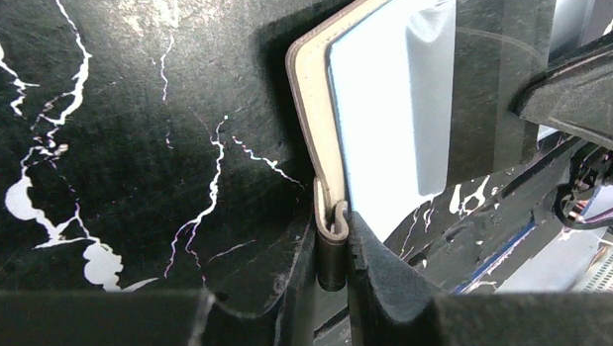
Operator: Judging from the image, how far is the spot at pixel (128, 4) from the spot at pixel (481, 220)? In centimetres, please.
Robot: approximately 24.7cm
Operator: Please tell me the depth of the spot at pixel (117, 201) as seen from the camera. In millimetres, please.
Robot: approximately 103mm
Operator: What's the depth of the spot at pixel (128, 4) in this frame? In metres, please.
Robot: approximately 0.084m
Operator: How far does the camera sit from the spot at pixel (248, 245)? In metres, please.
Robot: approximately 0.139m
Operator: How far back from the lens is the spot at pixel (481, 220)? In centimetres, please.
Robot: approximately 27.1cm
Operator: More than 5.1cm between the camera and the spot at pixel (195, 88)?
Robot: yes
